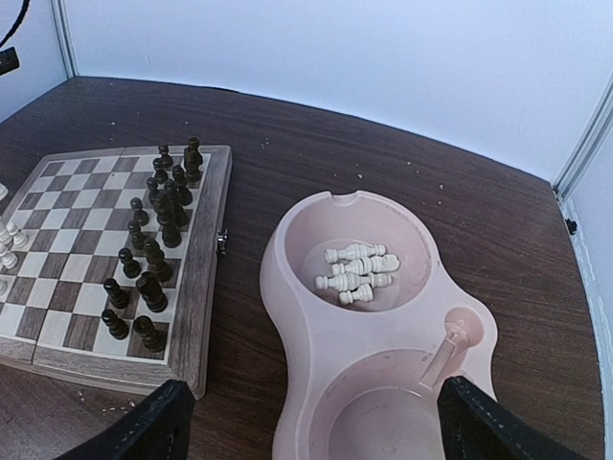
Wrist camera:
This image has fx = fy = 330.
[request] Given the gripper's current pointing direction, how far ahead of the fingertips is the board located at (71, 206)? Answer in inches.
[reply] 8.3
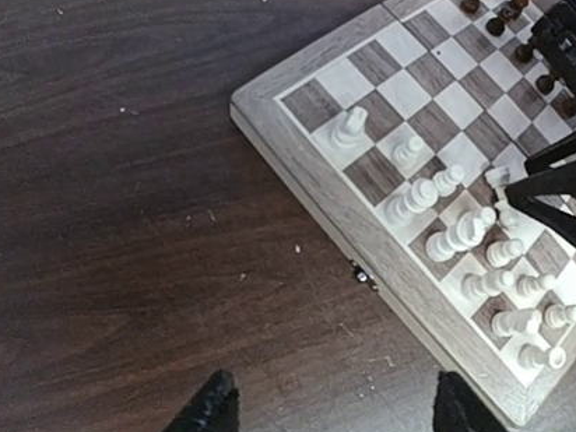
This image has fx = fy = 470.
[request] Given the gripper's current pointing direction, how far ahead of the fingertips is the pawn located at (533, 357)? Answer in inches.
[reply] 4.7
